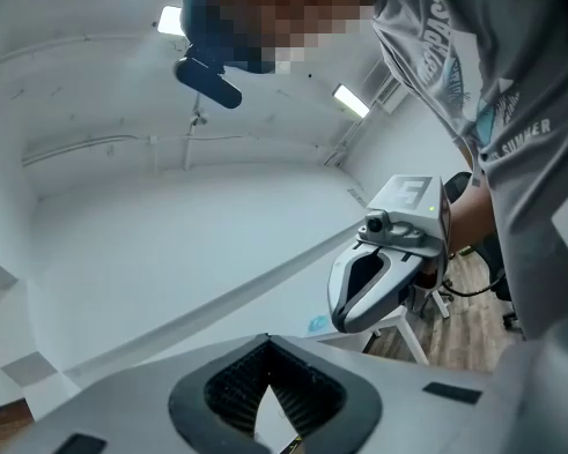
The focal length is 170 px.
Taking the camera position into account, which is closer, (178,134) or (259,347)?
(259,347)

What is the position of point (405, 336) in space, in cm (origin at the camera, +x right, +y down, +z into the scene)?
(67.3, 57.3, 73.9)

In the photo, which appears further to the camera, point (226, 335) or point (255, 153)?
point (255, 153)

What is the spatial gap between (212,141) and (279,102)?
39.99 inches

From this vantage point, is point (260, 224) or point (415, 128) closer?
point (260, 224)

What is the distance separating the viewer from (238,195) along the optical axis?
6.187ft

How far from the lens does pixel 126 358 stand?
66.9 cm

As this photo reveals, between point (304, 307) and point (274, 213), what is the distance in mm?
1069

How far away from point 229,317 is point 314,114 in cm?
292.7

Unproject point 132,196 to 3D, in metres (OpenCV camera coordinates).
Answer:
(-1.352, -0.308, 1.254)

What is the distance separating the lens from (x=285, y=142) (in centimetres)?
250.0

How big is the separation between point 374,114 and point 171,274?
4.39 metres

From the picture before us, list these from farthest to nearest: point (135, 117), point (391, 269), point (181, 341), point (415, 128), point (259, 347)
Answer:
point (415, 128), point (135, 117), point (181, 341), point (391, 269), point (259, 347)

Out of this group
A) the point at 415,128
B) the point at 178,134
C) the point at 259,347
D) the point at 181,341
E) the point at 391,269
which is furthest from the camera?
the point at 415,128

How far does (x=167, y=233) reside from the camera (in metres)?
1.24

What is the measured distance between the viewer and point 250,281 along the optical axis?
1.36m

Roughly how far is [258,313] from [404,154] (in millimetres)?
3747

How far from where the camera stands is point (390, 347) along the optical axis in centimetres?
138.6

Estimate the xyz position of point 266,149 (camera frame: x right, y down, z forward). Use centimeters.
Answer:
(-23.3, -110.2, 238.8)

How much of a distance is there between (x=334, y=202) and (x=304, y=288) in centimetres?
169.4

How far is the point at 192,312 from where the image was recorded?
41.74 inches

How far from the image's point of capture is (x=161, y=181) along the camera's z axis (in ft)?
4.92

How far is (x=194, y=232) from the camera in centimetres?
136.7
